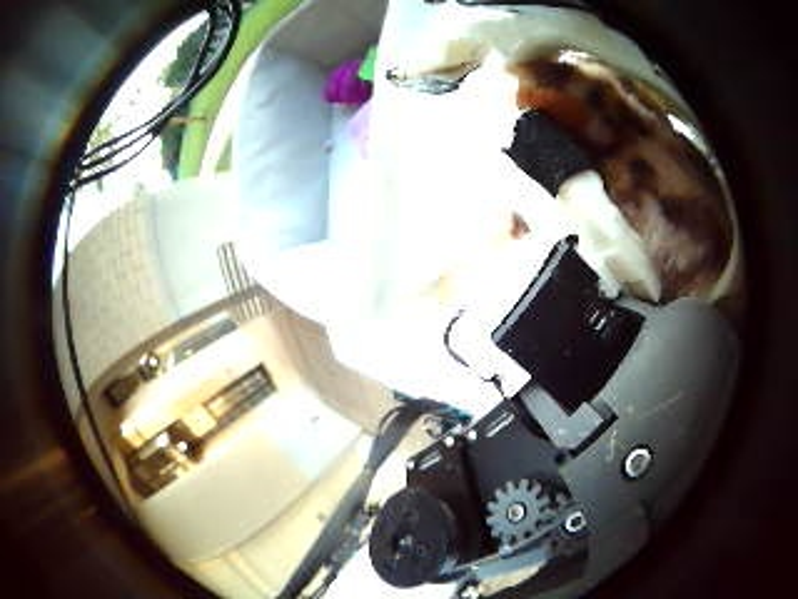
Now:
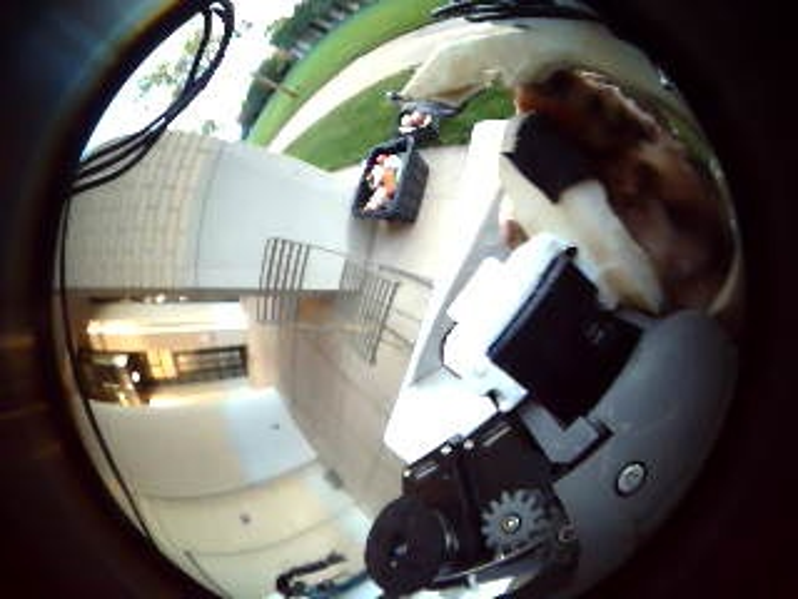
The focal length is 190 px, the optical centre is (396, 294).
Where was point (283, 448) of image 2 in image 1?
[329, 434]
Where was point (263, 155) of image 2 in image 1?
[188, 186]
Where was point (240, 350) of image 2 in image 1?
[260, 370]
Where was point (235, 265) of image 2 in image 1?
[204, 285]
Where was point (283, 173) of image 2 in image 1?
[210, 191]
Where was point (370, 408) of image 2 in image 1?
hidden
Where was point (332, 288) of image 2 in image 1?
hidden
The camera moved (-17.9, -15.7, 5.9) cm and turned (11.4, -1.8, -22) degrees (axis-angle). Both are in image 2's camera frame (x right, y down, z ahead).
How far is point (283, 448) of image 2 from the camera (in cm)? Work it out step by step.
Same point in image 1: (329, 434)
Lens distortion: too large to triangulate
Depth: about 222.2 cm
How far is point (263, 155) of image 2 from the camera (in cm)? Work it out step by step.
Same point in image 1: (188, 186)
Lens distortion: too large to triangulate
Depth: about 75.1 cm
